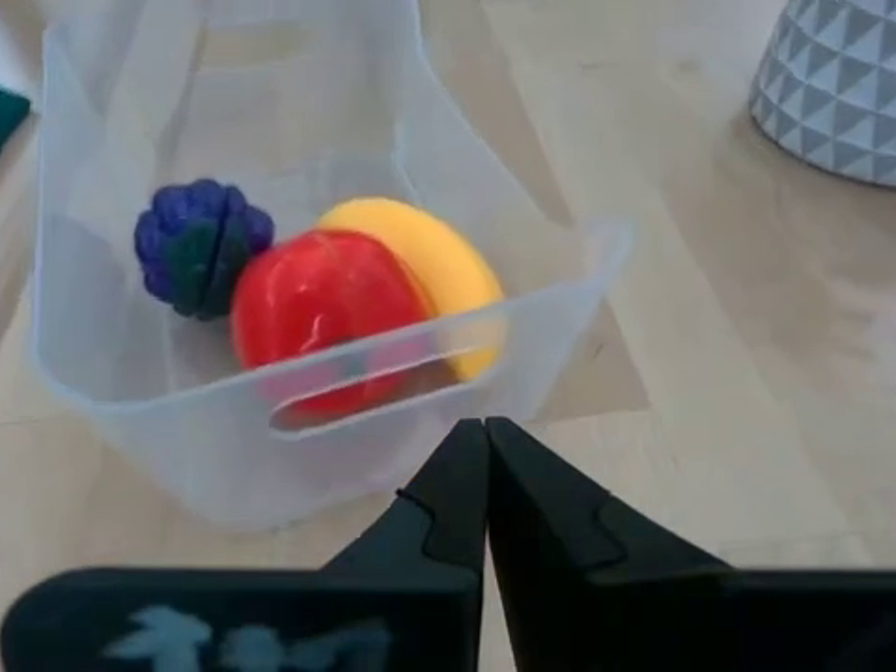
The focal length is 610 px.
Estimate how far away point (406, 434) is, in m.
0.16
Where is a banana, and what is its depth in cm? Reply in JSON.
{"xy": [439, 254], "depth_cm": 19.9}
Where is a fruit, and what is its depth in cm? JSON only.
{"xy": [202, 230], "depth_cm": 19.6}
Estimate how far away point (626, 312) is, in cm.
24.1
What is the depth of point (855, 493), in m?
0.19
